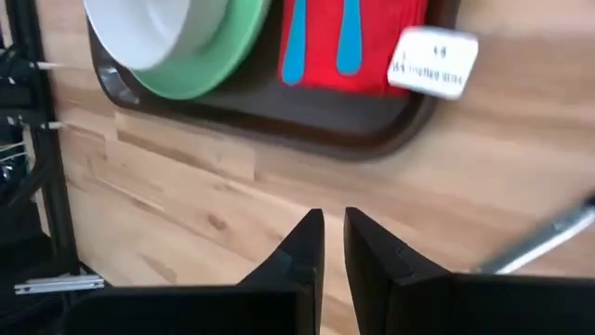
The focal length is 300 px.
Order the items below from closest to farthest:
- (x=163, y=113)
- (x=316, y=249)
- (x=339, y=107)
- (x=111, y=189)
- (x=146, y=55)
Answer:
(x=316, y=249) < (x=339, y=107) < (x=146, y=55) < (x=163, y=113) < (x=111, y=189)

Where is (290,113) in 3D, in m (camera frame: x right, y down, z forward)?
(-0.011, -0.052, 0.285)

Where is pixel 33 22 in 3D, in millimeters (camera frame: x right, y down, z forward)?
(-472, -255, 524)

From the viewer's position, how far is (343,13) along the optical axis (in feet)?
0.75

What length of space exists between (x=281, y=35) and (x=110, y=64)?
0.29 metres

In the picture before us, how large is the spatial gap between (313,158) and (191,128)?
174 mm

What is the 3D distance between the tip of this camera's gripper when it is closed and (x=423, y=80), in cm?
13.4

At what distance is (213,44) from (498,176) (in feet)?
0.91

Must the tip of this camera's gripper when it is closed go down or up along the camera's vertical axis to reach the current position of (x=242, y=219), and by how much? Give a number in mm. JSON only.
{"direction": "down", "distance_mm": 42}

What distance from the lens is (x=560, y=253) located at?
20.1 cm

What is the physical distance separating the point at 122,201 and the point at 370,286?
0.54 m

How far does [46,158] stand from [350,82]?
25.49 inches

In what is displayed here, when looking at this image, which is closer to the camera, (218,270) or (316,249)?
(316,249)

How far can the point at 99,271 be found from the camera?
2.058 ft

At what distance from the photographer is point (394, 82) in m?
0.20

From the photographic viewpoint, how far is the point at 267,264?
65 millimetres

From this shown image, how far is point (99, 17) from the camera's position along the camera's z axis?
29.5 centimetres

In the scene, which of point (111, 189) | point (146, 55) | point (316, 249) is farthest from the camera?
point (111, 189)

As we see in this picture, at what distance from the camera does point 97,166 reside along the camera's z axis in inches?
20.82

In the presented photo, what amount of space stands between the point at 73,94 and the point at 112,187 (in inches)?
6.89

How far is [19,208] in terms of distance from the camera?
0.56m

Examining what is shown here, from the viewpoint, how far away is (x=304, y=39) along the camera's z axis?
0.816 feet

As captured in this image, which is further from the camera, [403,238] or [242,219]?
[242,219]

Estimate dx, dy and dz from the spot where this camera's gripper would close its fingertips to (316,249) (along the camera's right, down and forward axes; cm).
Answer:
(-0.7, 0.1, -3.7)

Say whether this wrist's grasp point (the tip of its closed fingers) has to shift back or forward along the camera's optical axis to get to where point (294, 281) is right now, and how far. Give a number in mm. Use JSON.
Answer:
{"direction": "back", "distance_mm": 51}

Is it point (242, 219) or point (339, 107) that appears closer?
point (339, 107)

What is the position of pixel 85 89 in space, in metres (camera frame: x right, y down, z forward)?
(-0.356, -0.129, 0.491)
